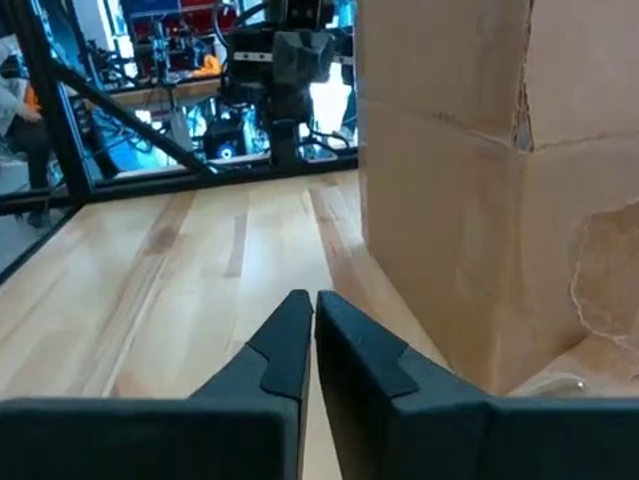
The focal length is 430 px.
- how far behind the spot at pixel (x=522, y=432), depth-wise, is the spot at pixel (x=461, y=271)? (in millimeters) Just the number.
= 241
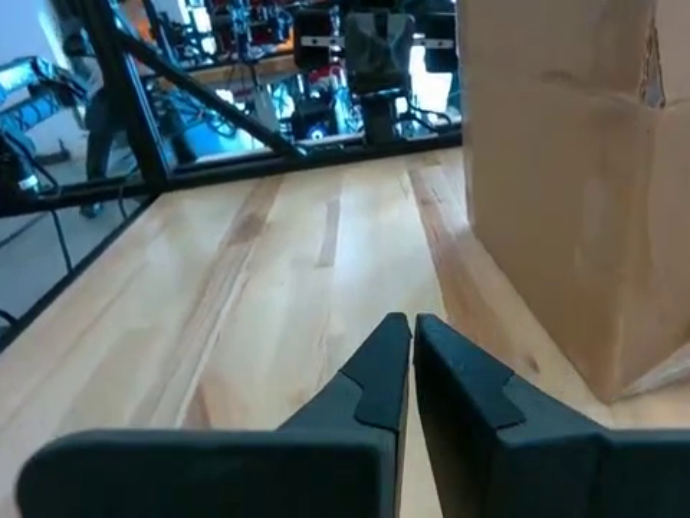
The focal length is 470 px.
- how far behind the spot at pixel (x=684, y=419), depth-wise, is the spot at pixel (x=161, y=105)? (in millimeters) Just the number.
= 536
